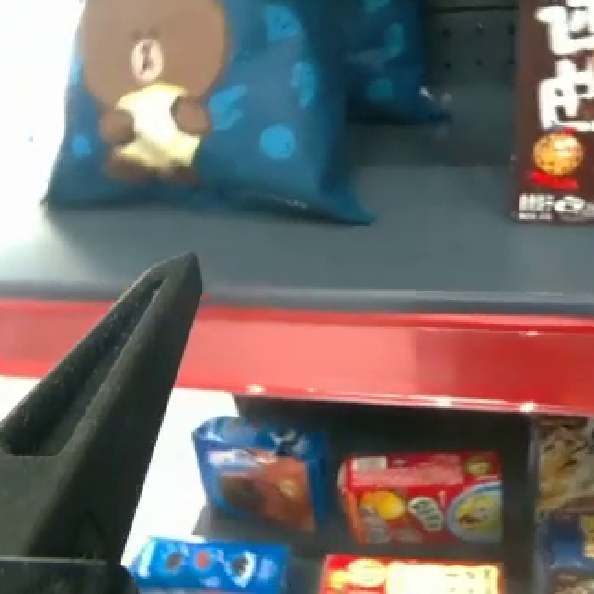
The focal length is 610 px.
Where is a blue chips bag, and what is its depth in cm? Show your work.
Position in the image: (205, 122)
Endpoints: (70, 83), (343, 100)
Size in pixels = √((343 - 70)² + (100 - 83)²) = 274 px
Actual size ≈ 14.5 cm
Depth = focal length · actual size / size in pixels = 610 · 14.5 / 274 = 32.3 cm
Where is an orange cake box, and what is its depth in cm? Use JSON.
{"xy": [376, 589], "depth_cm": 50.1}
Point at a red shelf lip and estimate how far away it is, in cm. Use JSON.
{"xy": [563, 365], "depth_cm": 25.8}
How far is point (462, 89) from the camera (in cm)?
47.6
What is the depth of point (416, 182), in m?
0.359
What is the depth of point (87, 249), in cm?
33.2
